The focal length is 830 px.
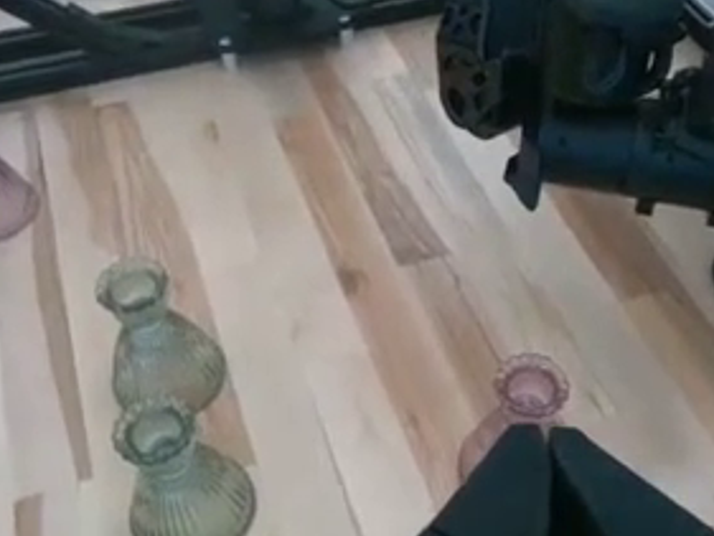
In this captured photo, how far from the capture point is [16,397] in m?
0.54

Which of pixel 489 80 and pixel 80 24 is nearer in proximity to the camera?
pixel 489 80

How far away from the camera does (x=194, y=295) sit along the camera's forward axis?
0.59 metres

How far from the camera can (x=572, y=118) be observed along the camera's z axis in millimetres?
428

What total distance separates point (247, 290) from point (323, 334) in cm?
6.7

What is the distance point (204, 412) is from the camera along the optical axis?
52.2 cm

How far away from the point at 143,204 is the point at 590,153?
36.0cm

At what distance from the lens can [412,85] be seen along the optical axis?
2.424ft

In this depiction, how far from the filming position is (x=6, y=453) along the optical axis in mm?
512

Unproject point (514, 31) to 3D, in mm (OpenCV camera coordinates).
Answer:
(84, -124, 432)

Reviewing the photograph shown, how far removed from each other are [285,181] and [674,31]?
0.34 metres

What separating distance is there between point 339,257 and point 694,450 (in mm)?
278

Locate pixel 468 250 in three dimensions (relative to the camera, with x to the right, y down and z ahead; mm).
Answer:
(83, -13, 601)

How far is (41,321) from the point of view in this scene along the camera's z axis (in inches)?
22.82

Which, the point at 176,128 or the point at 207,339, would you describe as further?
the point at 176,128

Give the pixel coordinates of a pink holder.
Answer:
[519, 405]

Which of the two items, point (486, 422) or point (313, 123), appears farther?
point (313, 123)

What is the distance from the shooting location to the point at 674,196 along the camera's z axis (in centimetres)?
43.2
